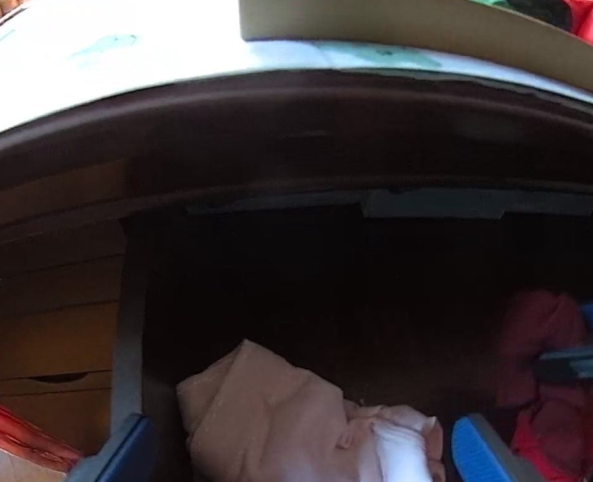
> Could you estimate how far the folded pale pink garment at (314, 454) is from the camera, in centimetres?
14.5cm.
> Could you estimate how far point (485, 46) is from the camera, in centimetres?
15.1cm.
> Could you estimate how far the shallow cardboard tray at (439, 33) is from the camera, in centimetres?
14.7cm.
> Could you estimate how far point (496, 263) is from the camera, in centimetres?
26.2cm.
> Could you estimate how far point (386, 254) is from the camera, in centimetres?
25.8cm.
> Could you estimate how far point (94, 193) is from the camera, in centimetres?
13.5cm.
